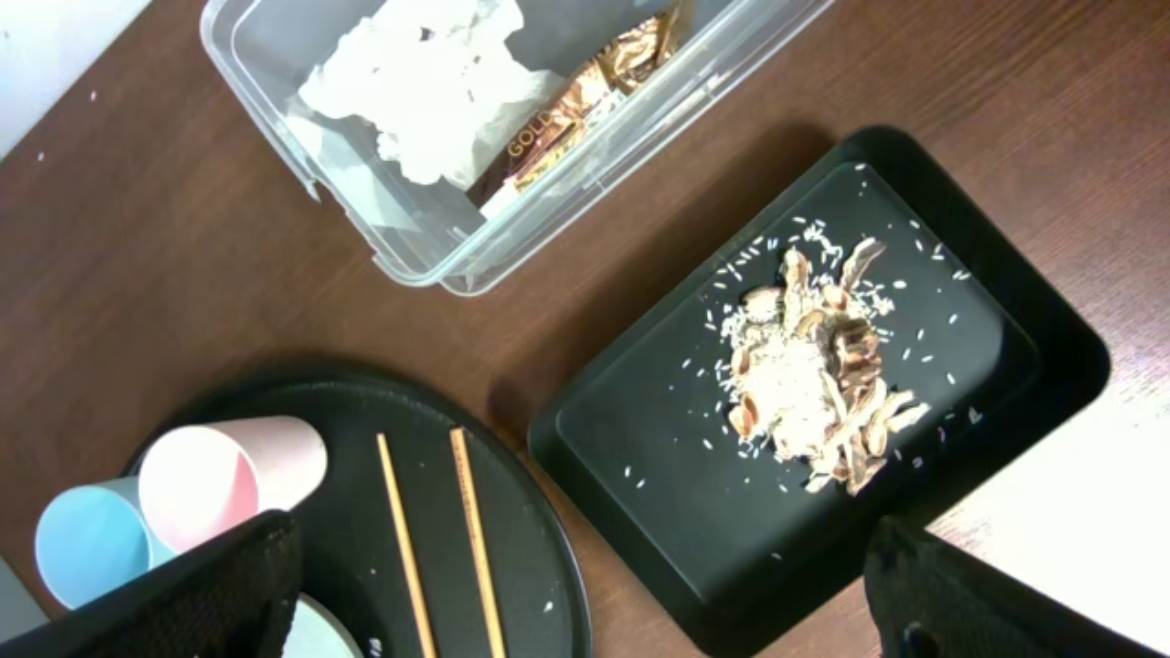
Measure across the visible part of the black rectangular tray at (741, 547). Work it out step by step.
Real size ~ 27.5 cm
Opposite edges: (630, 566), (1003, 238)
Apparent size = sqrt((1003 - 630)**2 + (566 - 238)**2) = 497 px
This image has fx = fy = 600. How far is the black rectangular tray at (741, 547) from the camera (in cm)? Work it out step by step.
Depth = focal length * real size / apparent size = 600 * 27.5 / 497 = 33.2 cm
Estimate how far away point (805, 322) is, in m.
0.356
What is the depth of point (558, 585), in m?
0.383
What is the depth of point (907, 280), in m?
0.348
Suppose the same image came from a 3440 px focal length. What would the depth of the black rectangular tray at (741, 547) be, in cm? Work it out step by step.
Depth = focal length * real size / apparent size = 3440 * 27.5 / 497 = 190.3 cm
